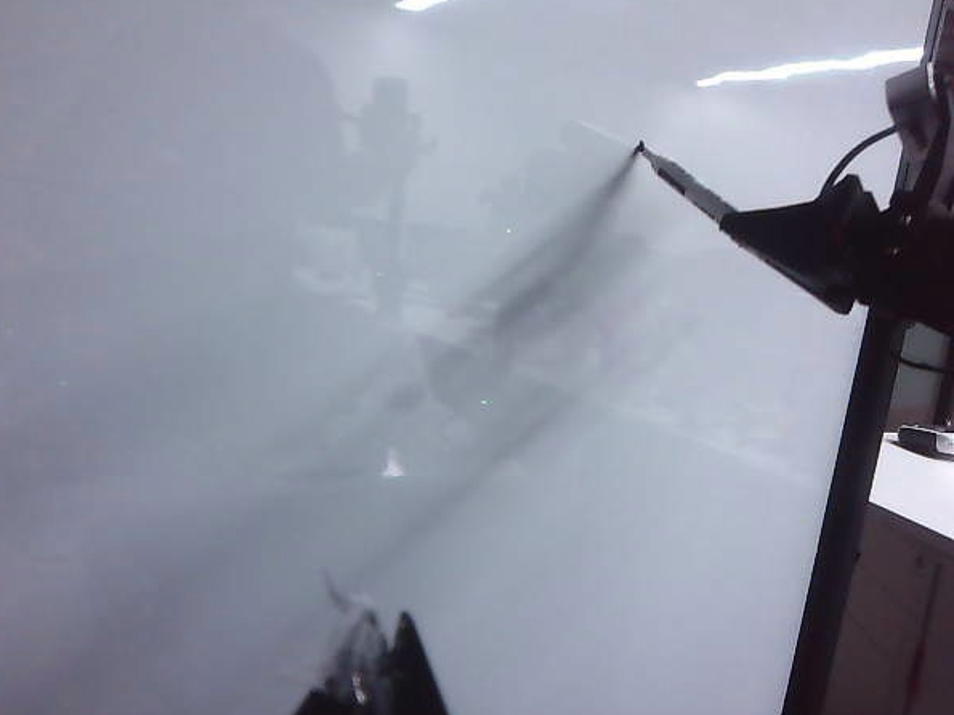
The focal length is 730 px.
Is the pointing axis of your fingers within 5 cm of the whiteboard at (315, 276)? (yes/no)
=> no
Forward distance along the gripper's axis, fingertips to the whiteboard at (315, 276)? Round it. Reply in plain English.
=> Along where the gripper points, the separation between its tips and the whiteboard at (315, 276) is 0.35 m.
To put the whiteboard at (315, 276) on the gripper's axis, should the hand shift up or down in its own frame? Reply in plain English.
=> In the gripper's frame, the vertical direction toward the whiteboard at (315, 276) is down.
